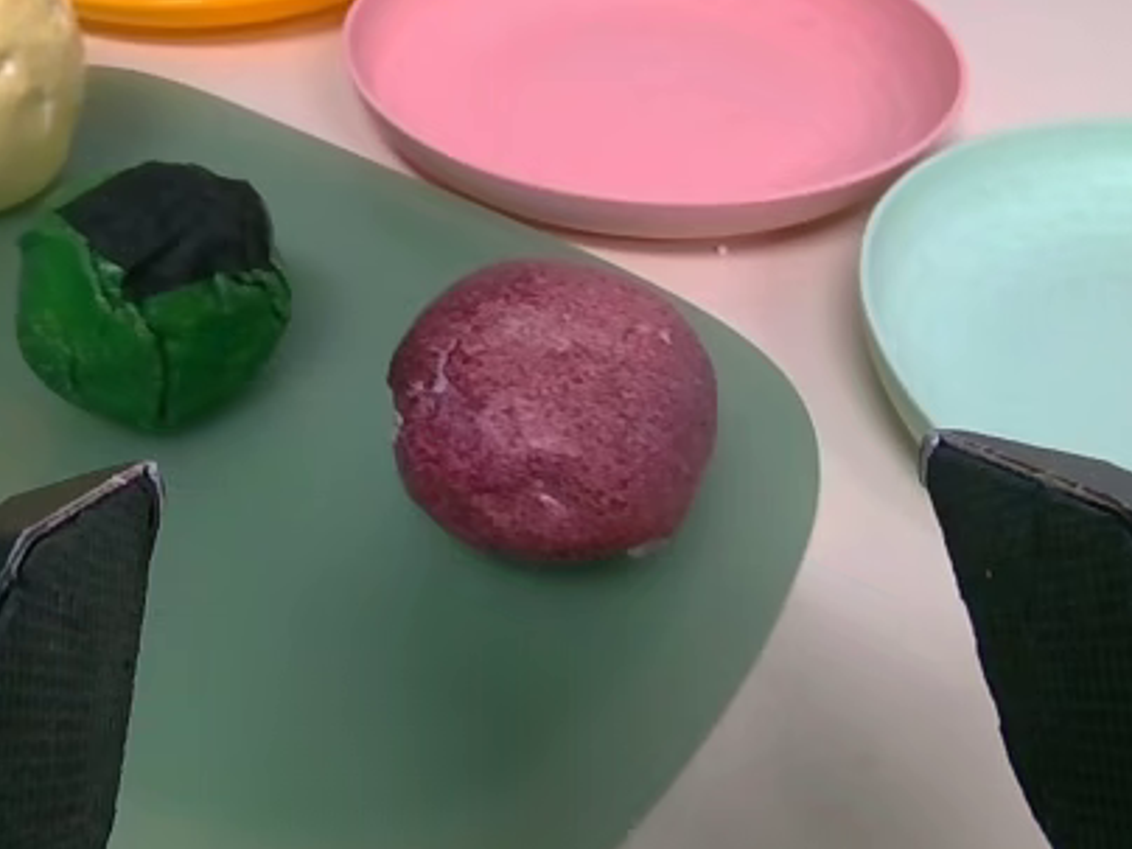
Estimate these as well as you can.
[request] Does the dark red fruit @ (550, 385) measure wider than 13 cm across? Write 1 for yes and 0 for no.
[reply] 0
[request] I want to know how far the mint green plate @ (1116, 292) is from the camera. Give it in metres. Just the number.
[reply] 0.282
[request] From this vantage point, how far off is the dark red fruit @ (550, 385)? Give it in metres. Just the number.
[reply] 0.192
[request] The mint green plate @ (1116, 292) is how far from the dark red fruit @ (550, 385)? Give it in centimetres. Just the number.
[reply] 18.1
